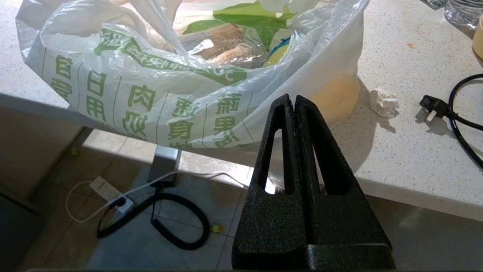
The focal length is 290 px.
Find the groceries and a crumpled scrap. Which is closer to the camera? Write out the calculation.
Groceries: at (231, 41), depth ≈ 46.2 cm
Crumpled scrap: at (383, 101), depth ≈ 41.4 cm
Depths: 41.4 < 46.2
Closer to the camera: crumpled scrap
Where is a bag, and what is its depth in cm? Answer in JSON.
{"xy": [158, 64], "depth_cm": 33.1}
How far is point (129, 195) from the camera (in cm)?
121.8
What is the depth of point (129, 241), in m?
1.091
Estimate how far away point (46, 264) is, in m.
1.026
